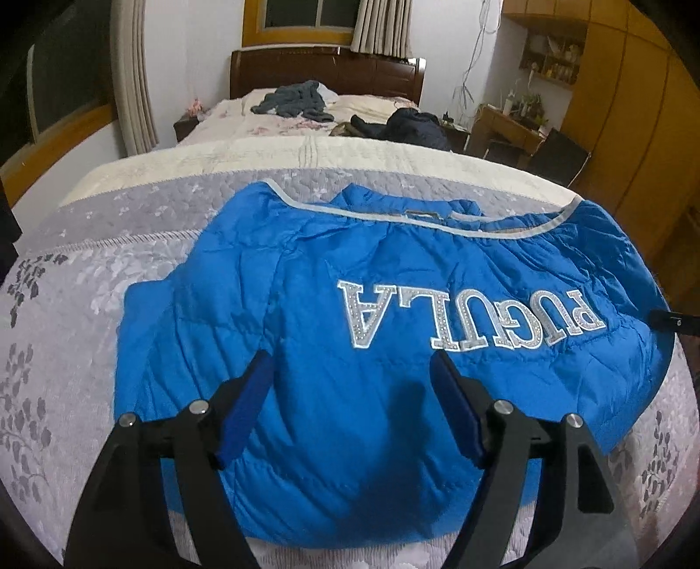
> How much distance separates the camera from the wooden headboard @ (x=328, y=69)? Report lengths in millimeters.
1821 mm
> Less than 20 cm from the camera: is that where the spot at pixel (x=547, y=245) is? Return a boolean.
False
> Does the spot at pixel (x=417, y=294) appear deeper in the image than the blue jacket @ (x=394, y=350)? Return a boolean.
True
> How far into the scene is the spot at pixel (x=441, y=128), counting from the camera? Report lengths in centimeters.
67.3 cm
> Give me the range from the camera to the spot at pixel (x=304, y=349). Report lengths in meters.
0.138 m
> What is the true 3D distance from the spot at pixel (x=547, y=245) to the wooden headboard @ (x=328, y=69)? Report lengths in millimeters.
2511 mm
